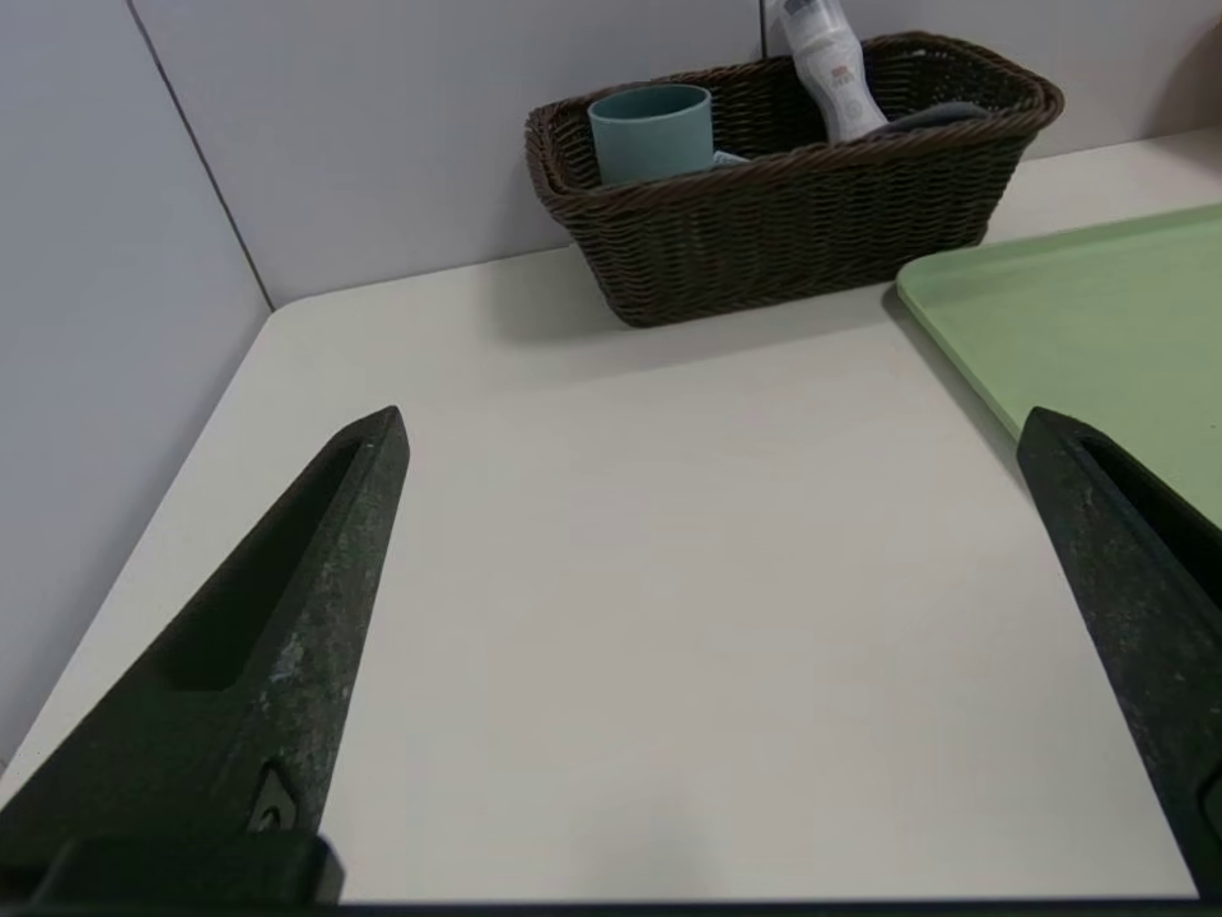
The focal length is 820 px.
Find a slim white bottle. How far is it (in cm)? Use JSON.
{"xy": [829, 59], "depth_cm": 52.4}
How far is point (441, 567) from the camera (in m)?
0.367
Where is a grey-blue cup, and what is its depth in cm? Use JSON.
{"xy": [630, 142], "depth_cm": 45.7}
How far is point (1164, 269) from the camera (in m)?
0.463
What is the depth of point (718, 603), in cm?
32.5
